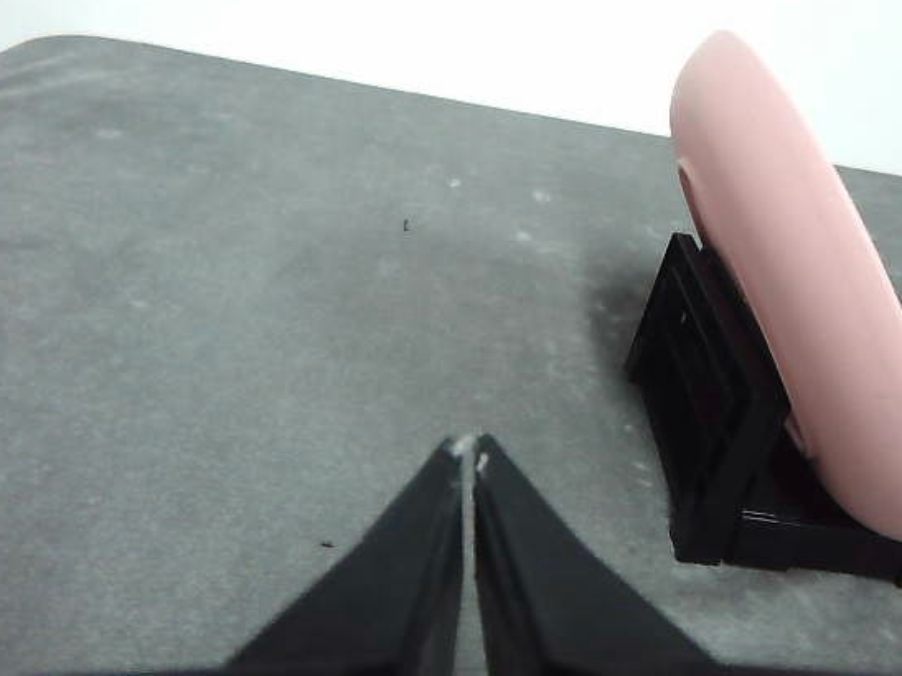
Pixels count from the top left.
How far in front of the tool tip does the pink plate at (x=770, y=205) sit along the approach axis, ignoring sideways offset?

about 10.0 centimetres

If I want the fingers aimed exactly at the pink plate, how do I shift them without going forward?

8.3 centimetres right / 1.7 centimetres up

